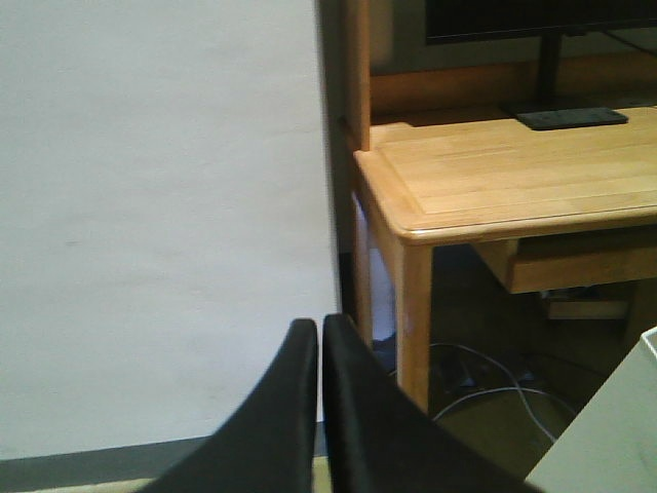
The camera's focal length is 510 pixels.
(1) What's the distance to the point at (467, 50) from the camera position? Roughly is fine.
Solution: Roughly 105 centimetres.
(2) How far is the point at (363, 70) from the point at (467, 50)? Roughly is fine.
Solution: Roughly 37 centimetres.
(3) please estimate depth for the point at (61, 135)
Roughly is fine.
Solution: Roughly 79 centimetres.
(4) distance camera the point at (570, 274)
Roughly is fine.
Solution: Roughly 65 centimetres.
